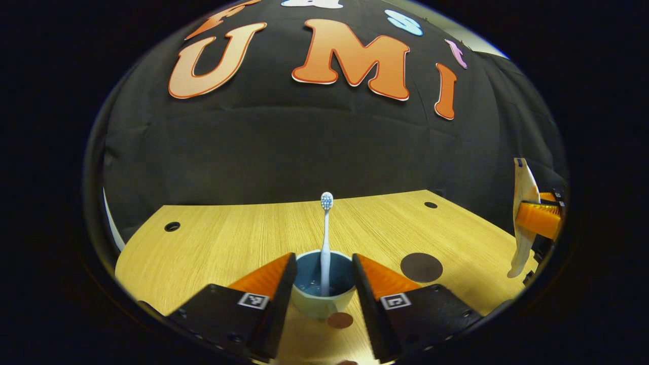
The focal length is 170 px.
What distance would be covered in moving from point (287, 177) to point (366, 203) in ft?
0.926

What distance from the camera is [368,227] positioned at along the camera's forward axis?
0.408 metres

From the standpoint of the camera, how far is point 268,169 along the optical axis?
44.3 cm

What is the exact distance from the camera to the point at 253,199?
1.569 feet

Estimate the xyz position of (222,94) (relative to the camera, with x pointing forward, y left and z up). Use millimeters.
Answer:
(300, 268, 276)

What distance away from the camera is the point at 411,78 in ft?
1.231

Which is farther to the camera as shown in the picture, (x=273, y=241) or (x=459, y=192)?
(x=459, y=192)

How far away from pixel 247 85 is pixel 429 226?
2.237 feet

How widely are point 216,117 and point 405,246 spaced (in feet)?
2.003

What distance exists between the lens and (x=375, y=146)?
1.588ft

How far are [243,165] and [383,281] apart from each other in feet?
1.470

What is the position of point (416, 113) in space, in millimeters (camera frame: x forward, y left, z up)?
(452, -325, 288)

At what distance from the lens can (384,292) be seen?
0.249 feet

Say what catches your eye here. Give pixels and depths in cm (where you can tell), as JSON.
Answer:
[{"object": "pale cup", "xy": [322, 301], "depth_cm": 11.5}, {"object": "small brown disc", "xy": [339, 320]}, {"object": "white toothbrush", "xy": [325, 238]}, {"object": "wooden desktop", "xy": [228, 238], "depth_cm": 31.6}, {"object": "dark round coaster", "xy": [421, 267], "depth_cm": 25.6}]

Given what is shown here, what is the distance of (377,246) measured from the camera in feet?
1.096

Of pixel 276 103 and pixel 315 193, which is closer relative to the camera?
pixel 276 103

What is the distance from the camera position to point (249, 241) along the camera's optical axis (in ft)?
1.059

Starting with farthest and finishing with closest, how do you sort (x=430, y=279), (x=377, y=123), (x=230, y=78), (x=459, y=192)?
1. (x=459, y=192)
2. (x=377, y=123)
3. (x=230, y=78)
4. (x=430, y=279)
